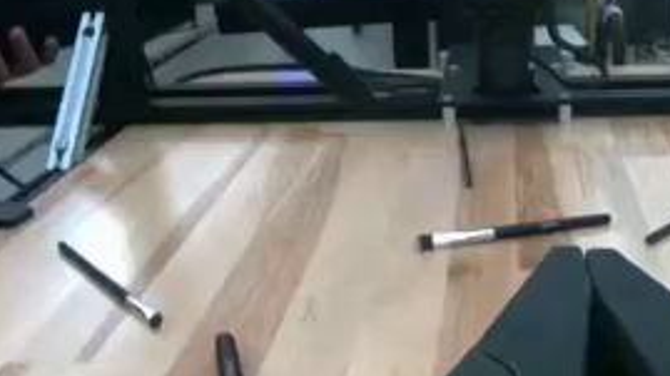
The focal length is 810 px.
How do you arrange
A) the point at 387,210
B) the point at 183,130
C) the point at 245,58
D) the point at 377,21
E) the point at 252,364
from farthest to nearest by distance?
the point at 377,21, the point at 245,58, the point at 183,130, the point at 387,210, the point at 252,364

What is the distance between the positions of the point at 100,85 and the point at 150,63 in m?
0.052

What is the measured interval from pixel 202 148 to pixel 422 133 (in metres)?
0.188

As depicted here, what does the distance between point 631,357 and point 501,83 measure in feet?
2.236

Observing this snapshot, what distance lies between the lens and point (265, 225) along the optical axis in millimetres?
577

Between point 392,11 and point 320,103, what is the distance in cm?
36.6

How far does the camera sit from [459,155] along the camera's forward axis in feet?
2.182

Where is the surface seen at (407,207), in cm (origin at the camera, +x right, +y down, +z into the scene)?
(5.2, 1.4, 57.8)

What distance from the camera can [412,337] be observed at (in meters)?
0.433

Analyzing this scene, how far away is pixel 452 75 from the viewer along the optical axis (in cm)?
77.5

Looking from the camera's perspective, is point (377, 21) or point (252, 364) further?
point (377, 21)

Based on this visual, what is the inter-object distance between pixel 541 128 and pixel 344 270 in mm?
283

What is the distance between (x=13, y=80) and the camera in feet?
2.899

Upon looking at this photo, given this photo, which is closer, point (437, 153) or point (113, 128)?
point (437, 153)

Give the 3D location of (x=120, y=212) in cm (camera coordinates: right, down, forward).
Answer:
(-14.8, 1.6, 62.4)

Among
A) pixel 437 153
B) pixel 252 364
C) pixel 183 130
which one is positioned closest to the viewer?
pixel 252 364

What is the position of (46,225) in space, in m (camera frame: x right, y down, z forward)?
(-0.194, 0.024, 0.613)

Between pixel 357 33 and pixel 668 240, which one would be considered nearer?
pixel 668 240

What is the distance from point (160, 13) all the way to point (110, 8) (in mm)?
57

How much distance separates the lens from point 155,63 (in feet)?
2.764

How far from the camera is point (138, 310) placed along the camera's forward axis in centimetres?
49.2

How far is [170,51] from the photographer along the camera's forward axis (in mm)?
917

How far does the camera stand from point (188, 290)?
0.508 metres
